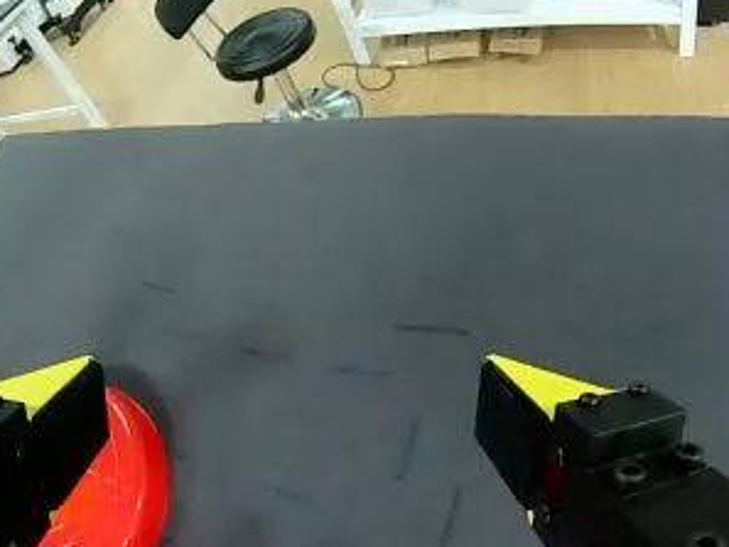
- Report the depth value at point x=371, y=472. Report lengths in mm.
- 270 mm
- Report the depth value at point x=72, y=388. Report lengths in mm.
- 91 mm
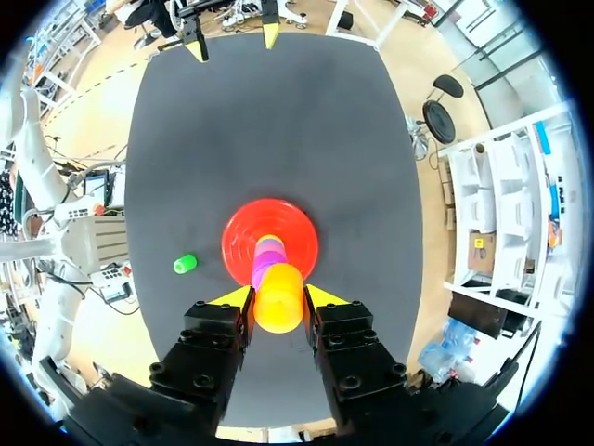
- Report the depth value at point x=119, y=210. Report lengths in mm.
- 723 mm
- Report the depth value at point x=290, y=102. Report lengths in mm.
- 357 mm
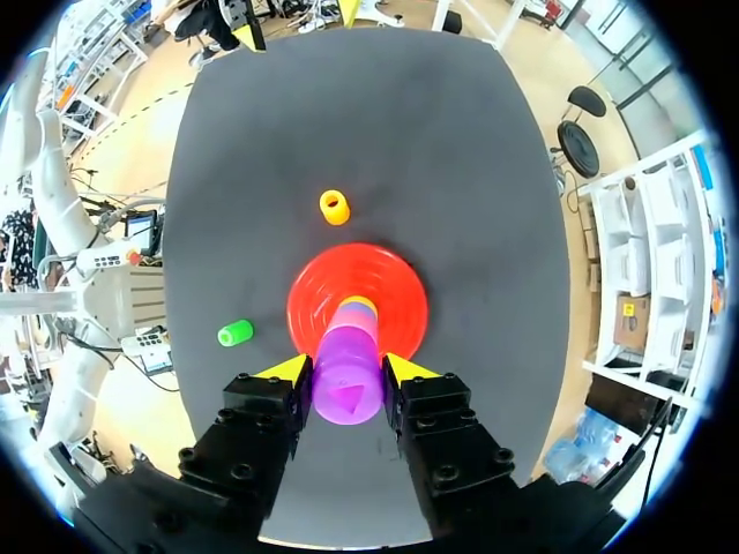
- Report the depth value at point x=495, y=182. Report lengths in mm.
- 294 mm
- Report the depth value at point x=536, y=169. Report lengths in mm.
- 290 mm
